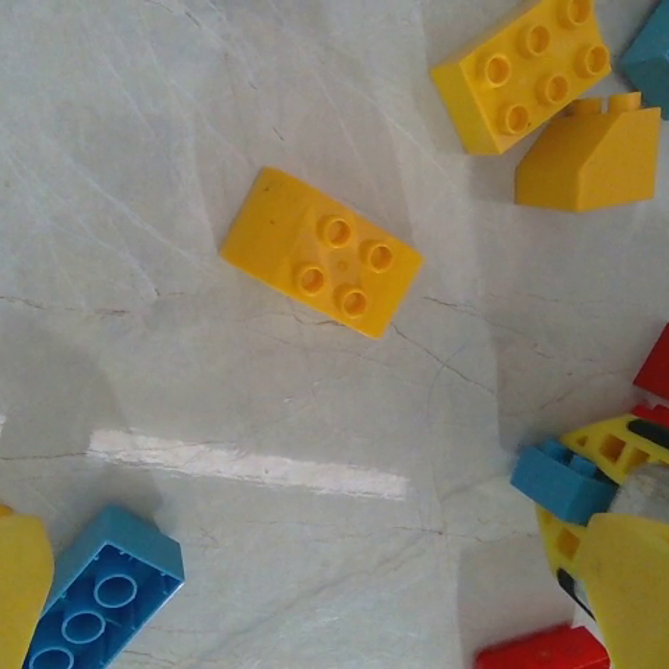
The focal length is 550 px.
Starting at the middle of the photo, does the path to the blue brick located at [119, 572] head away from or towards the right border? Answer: away from
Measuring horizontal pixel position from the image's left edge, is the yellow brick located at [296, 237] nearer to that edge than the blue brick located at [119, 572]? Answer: no
